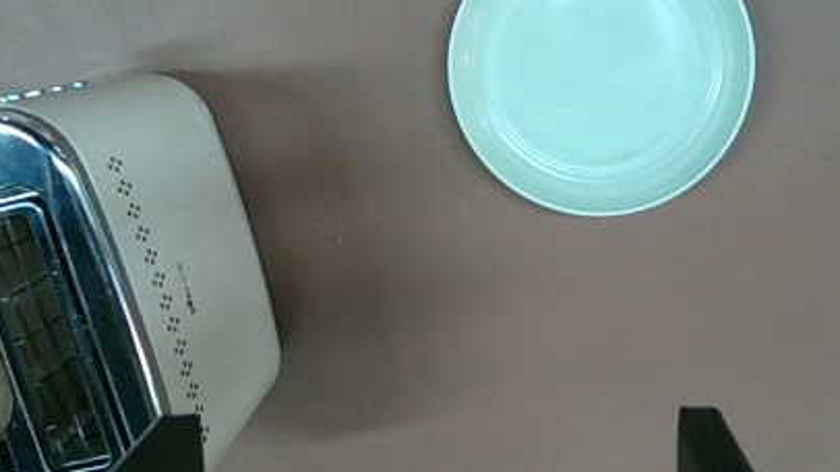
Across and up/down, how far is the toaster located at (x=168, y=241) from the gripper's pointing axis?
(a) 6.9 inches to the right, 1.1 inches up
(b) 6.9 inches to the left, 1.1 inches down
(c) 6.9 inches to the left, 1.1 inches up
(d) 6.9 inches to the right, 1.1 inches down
b
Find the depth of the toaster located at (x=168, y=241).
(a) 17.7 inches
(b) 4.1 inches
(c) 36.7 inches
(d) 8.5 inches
a
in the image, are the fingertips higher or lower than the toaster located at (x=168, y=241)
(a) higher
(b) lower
b
